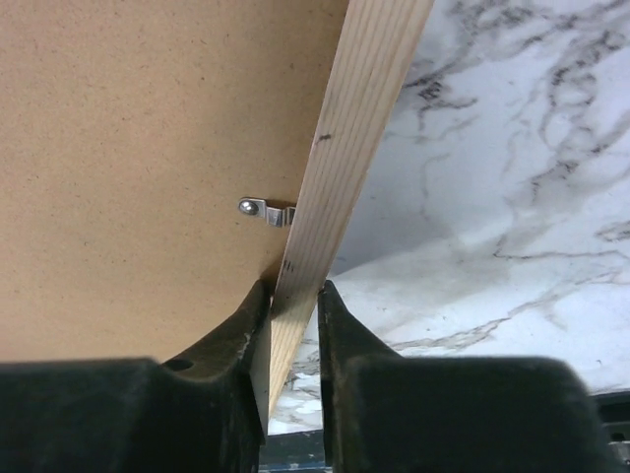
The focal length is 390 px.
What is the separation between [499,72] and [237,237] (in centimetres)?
9.7

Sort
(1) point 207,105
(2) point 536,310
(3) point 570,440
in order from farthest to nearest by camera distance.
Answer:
(2) point 536,310
(1) point 207,105
(3) point 570,440

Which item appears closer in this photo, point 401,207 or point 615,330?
point 401,207

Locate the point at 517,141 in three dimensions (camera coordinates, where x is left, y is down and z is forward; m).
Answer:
(-0.055, -0.027, 0.106)

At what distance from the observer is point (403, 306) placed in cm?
16.4

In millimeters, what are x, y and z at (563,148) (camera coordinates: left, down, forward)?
(-68, -25, 106)

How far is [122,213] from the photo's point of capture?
142 millimetres

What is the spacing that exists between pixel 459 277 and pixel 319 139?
8.0cm

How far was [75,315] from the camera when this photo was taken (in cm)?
20.0

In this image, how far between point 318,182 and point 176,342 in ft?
0.438

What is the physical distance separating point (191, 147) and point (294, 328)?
81 mm

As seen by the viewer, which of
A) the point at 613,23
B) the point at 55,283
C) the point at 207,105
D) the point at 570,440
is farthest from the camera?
the point at 55,283

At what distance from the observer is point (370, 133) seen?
0.339ft

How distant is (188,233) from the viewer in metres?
0.143

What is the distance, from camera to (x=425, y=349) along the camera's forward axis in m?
0.186

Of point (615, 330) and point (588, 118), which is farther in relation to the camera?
point (615, 330)

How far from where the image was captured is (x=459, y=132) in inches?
4.19

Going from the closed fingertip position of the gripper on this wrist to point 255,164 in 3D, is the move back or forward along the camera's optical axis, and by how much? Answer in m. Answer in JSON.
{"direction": "back", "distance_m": 0.030}

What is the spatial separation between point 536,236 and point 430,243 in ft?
0.114

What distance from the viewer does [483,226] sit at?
128 millimetres

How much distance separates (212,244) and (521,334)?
0.448ft

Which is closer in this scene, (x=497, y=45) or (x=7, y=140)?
(x=497, y=45)

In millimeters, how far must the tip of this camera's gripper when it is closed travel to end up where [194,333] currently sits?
76

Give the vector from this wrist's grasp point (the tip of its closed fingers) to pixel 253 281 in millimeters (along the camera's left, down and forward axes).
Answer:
(20, -2, 8)

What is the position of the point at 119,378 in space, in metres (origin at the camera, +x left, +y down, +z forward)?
(0.017, 0.012, 0.033)

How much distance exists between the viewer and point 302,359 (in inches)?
8.21

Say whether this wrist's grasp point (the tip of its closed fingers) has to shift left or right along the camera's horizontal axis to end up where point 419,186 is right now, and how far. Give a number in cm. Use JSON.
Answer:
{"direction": "right", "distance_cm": 3.8}
